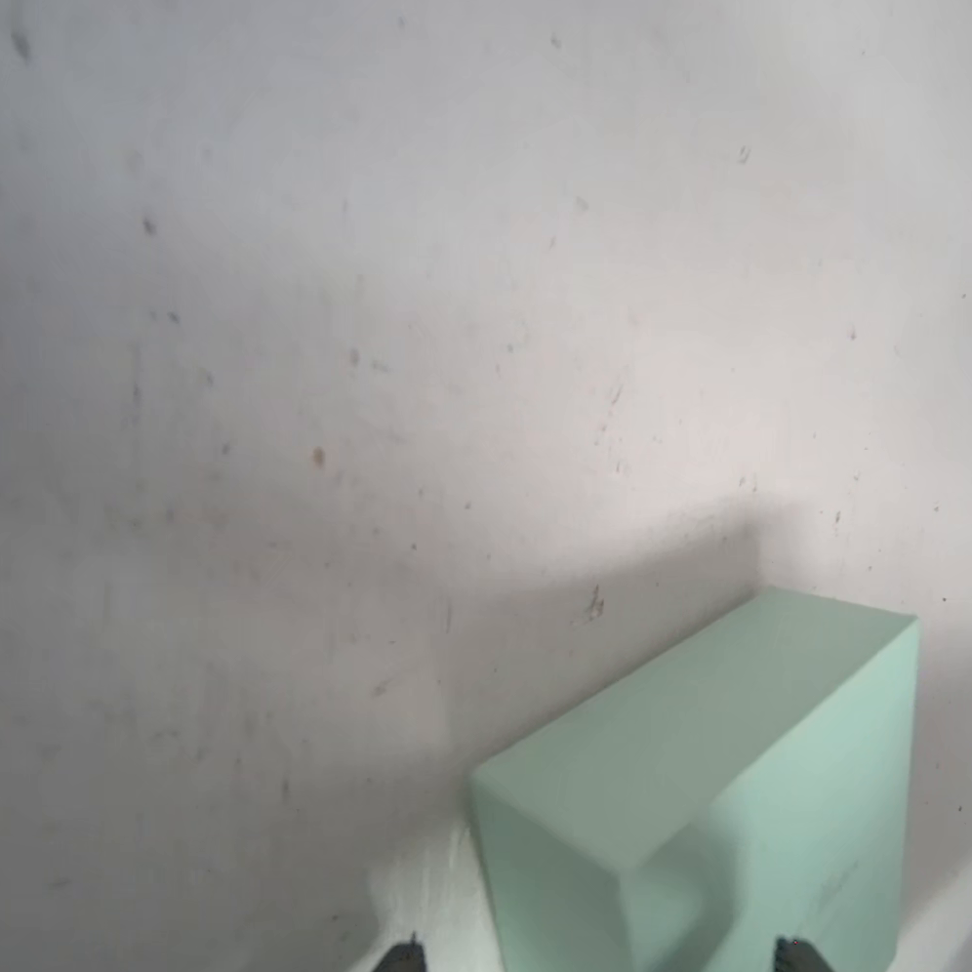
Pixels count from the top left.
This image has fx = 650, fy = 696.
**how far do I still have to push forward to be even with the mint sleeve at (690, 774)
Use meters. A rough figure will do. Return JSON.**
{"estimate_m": 0.01}

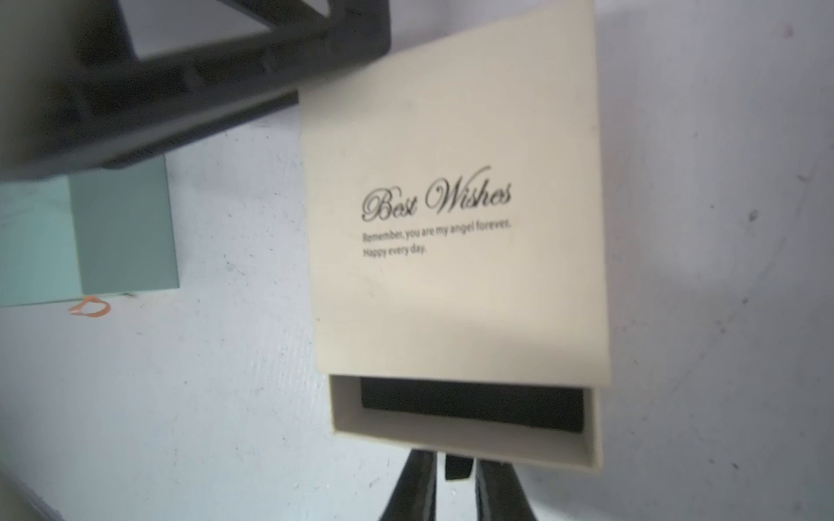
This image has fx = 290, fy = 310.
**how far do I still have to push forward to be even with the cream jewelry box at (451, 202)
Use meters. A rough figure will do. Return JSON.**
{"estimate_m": 0.01}

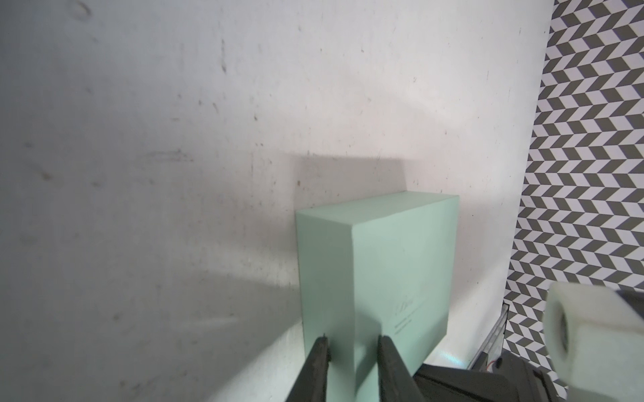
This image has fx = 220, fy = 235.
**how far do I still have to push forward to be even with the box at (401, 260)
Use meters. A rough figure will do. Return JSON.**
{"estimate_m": 0.02}

